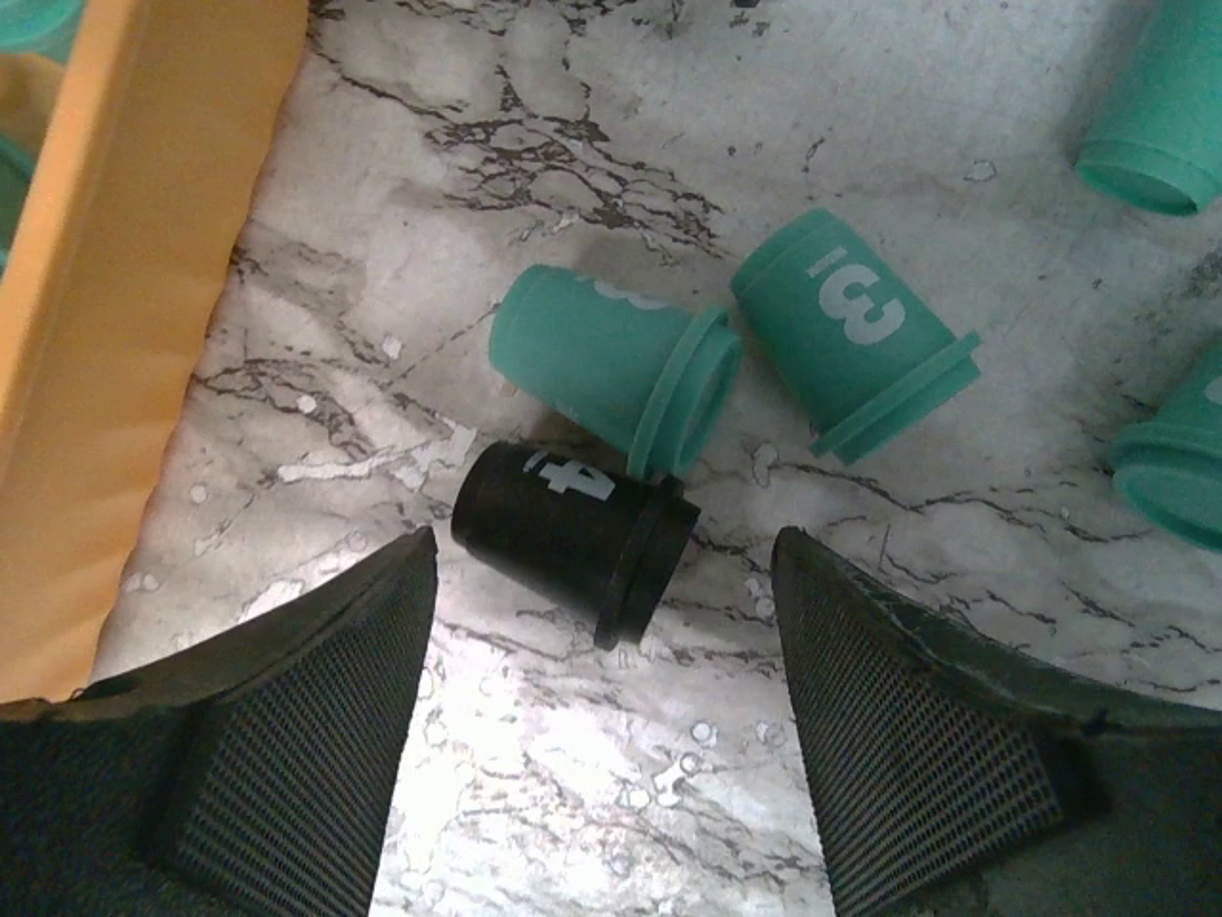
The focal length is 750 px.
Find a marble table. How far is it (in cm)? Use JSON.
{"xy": [573, 172], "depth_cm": 16.1}
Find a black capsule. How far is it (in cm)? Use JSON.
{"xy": [564, 532], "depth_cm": 13.9}
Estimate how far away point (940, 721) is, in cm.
7.2
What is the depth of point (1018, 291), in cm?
15.7
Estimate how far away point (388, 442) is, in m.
0.170
